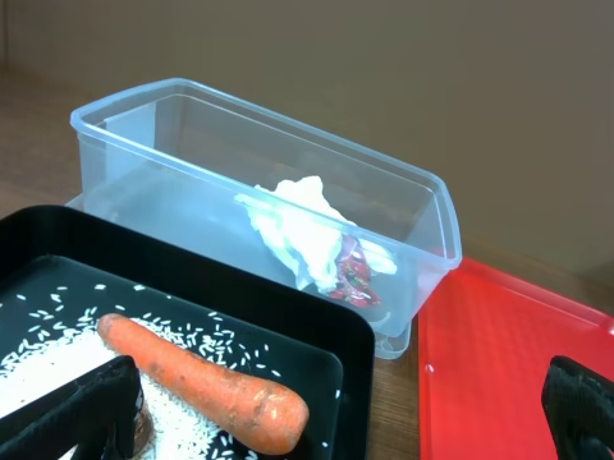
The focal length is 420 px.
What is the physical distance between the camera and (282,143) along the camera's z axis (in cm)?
46.8

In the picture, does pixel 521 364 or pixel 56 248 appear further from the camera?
pixel 521 364

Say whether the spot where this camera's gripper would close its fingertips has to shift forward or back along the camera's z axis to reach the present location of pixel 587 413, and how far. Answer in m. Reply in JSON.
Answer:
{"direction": "back", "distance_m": 0.021}

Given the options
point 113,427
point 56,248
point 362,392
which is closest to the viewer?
point 113,427

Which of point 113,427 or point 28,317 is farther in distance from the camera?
point 28,317

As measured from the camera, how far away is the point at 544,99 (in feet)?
1.664

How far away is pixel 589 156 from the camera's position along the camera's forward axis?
0.527 metres

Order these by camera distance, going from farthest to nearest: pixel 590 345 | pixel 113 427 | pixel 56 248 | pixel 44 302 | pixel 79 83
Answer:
pixel 79 83, pixel 590 345, pixel 56 248, pixel 44 302, pixel 113 427

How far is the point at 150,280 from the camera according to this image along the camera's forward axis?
0.334 meters

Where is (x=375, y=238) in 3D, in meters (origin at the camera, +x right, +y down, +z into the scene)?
(0.050, 0.006, 0.299)

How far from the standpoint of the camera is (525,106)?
0.516 metres

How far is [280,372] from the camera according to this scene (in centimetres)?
30.2

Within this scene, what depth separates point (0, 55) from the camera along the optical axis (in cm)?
61.2

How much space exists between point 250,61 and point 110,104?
0.851 ft

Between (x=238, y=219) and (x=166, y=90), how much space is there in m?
0.202

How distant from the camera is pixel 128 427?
9.4 centimetres

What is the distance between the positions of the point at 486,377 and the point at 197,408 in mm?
252

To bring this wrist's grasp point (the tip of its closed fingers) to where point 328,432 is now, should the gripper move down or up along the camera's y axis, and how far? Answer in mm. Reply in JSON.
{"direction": "down", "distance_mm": 100}

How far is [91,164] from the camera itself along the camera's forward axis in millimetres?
327

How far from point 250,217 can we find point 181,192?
5.4 cm

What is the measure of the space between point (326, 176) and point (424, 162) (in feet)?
0.593

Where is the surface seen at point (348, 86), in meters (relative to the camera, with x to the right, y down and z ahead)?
(0.056, -0.193, 0.553)

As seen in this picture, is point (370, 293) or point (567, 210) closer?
point (370, 293)

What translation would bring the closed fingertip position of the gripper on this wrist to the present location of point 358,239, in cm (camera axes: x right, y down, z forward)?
(3.1, -2.7, 21.0)

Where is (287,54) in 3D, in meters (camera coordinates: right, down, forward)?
(-0.025, -0.232, 0.550)

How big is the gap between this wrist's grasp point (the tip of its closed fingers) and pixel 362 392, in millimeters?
191

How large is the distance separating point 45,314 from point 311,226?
0.187 metres
